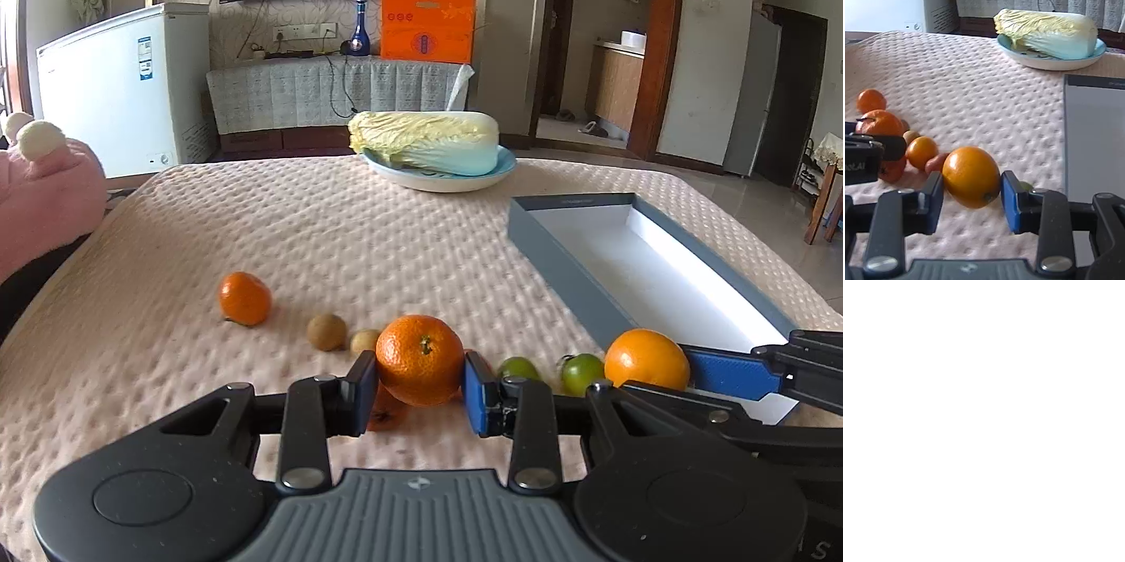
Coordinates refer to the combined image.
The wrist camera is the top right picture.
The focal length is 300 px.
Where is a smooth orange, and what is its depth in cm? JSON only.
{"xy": [971, 178], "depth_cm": 13.7}
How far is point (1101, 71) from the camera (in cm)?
47.5
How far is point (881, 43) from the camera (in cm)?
65.5
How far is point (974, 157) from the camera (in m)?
0.144
